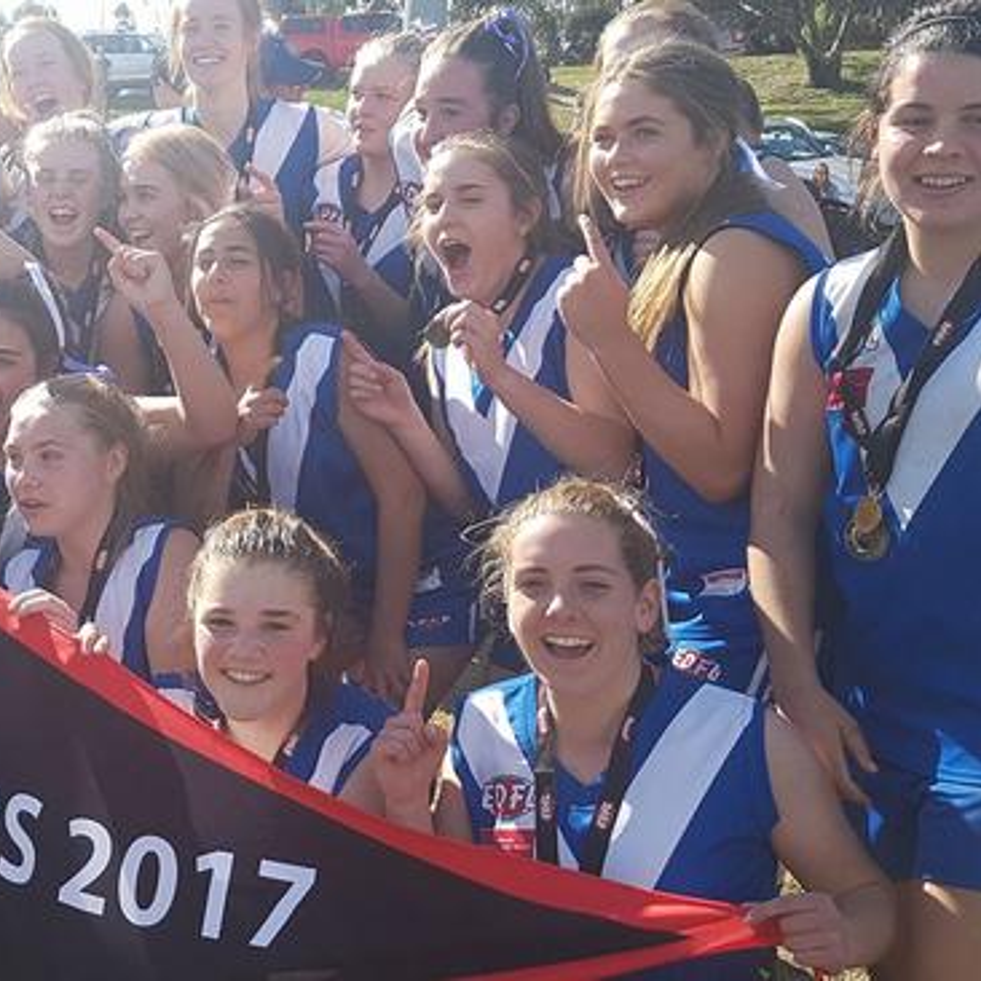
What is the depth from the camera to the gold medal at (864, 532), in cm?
282.8
